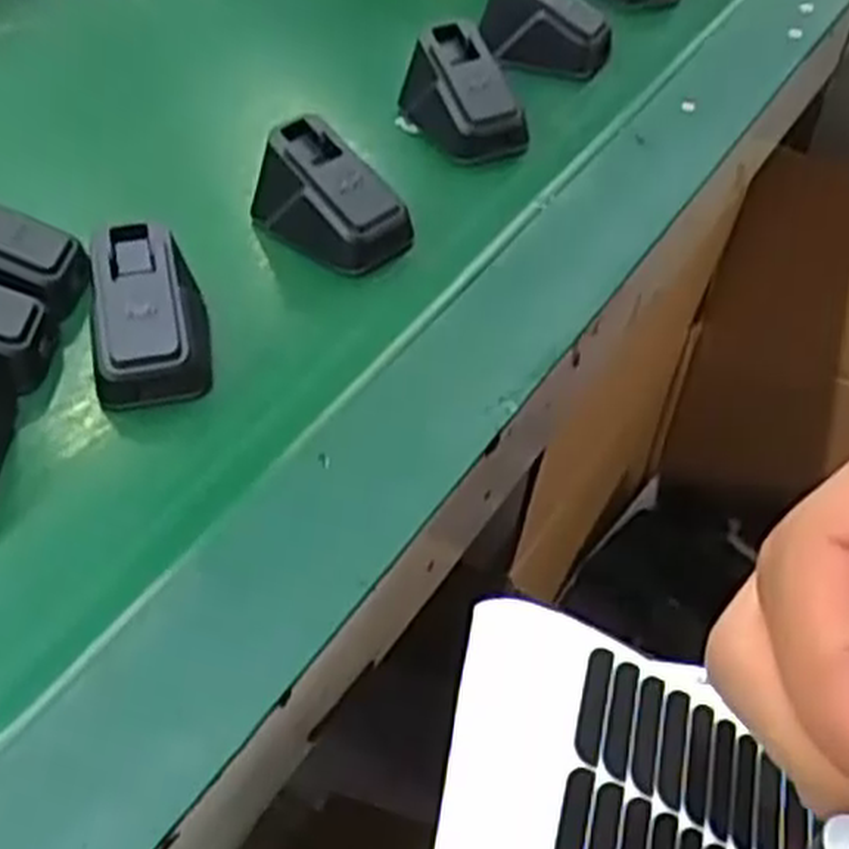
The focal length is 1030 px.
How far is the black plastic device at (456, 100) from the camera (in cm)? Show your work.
Edges: (463, 20), (464, 163)
Actual span ≈ 6.9 cm
Span in the image = √((464 - 463)² + (163 - 20)²) = 143 px
Depth = focal length × actual span / span in the image = 1030 × 6.9 / 143 = 49.7 cm
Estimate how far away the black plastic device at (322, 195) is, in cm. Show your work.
Edges: (270, 131), (400, 256)
Actual span ≈ 7.8 cm
Span in the image = √((400 - 270)² + (256 - 131)²) = 180 px
Depth = focal length × actual span / span in the image = 1030 × 7.8 / 180 = 44.6 cm
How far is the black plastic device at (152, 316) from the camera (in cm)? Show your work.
Edges: (139, 222), (154, 406)
Actual span ≈ 7.0 cm
Span in the image = √((154 - 139)² + (406 - 222)²) = 185 px
Depth = focal length × actual span / span in the image = 1030 × 7.0 / 185 = 39.0 cm
